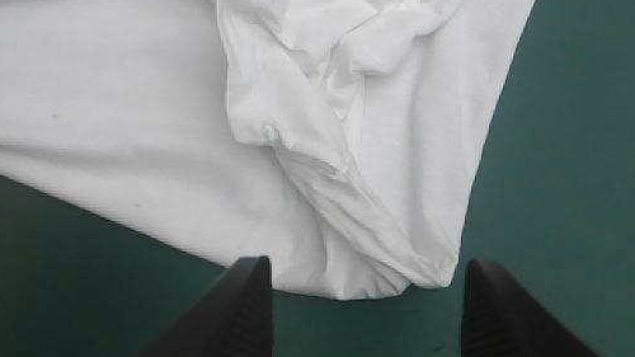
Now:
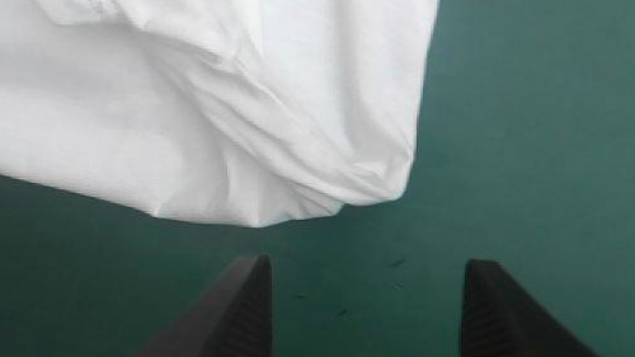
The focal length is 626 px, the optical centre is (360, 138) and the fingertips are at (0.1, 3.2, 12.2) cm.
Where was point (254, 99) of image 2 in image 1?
[355, 201]
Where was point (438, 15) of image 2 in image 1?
[481, 165]
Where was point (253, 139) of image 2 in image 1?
[350, 228]
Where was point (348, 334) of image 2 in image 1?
out of view
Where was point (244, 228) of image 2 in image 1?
[331, 300]
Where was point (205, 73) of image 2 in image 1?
[324, 181]
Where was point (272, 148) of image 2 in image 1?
[363, 235]
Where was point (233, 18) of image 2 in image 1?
[346, 148]
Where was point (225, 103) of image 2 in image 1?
[335, 202]
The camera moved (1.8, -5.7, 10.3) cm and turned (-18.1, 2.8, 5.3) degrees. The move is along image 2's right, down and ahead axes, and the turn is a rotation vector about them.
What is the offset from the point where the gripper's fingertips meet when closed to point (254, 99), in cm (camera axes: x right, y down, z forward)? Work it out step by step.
Match in image 1: (355, 201)
Lens distortion: small
With the camera's turn undone = (355, 201) rotated by (18.1, -2.8, -5.3) degrees = (320, 3)
Parallax in y = 3 - 99 = -96 px
Pixels from centre = 3 - 138 = -135 px
Depth = (focal length * move down - pixels from centre * move ahead) / parallax = (626 * (-5.7) - (-135) * 10.3) / (-96) = (-3568.2 - (-1390.5)) / (-96) = -2177.7 / (-96) = 22.7 cm
Right of the camera = (x - centre x) * depth / focal length = (254 - 360) * 22.7 / 626 = -3.8 cm
Down from the camera = (y - centre y) * depth / focal length = (99 - 138) * 22.7 / 626 = -1.4 cm
Offset = (right, down, depth) - fingertips = (-3.8, -1.4, 22.7) - (0.1, 3.2, 12.2) = (-3.9, -4.6, 10.5) cm
If I closed now, would that point be between the fingertips? no
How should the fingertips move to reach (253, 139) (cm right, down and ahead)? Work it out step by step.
Match in image 1: (350, 228)
Lens distortion: small
With the camera's turn undone = (350, 228) rotated by (18.1, -2.8, -5.3) degrees = (318, 31)
Parallax in y = 31 - 139 = -108 px
Pixels from centre = 31 - 138 = -107 px
Depth = (focal length * move down - pixels from centre * move ahead) / parallax = (626 * (-5.7) - (-107) * 10.3) / (-108) = (-3568.2 - (-1102.1)) / (-108) = -2466.1 / (-108) = 22.8 cm
Right of the camera = (x - centre x) * depth / focal length = (253 - 360) * 22.8 / 626 = -3.9 cm
Down from the camera = (y - centre y) * depth / focal length = (139 - 138) * 22.8 / 626 = 0.0 cm
Offset = (right, down, depth) - fingertips = (-3.9, 0.0, 22.8) - (0.1, 3.2, 12.2) = (-4.0, -3.2, 10.6) cm
If I closed now, would that point be between the fingertips? no
